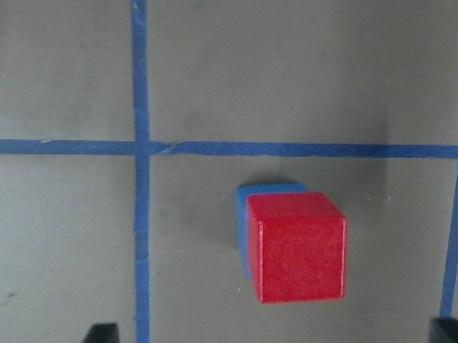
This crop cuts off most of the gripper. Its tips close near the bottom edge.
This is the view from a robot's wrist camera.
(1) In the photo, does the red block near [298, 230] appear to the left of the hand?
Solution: no
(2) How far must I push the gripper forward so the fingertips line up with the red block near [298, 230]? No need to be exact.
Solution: The red block near [298, 230]: 11 cm.
